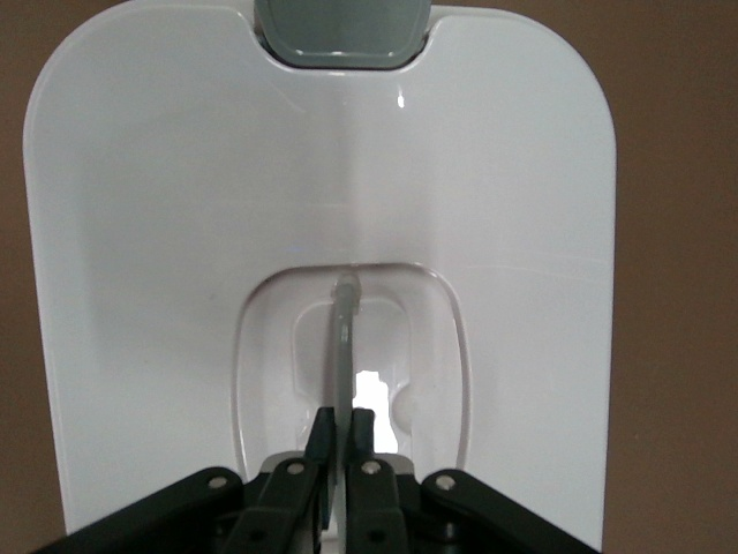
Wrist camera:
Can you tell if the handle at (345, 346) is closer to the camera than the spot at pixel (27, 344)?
yes
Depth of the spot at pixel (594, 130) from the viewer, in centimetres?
I'd say 18.9 cm.
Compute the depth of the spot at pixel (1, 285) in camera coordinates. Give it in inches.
It's roughly 12.9 in from the lens.
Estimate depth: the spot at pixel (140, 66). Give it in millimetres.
167 mm, roughly.
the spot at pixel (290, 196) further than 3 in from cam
yes
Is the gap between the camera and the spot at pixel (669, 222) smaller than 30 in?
yes
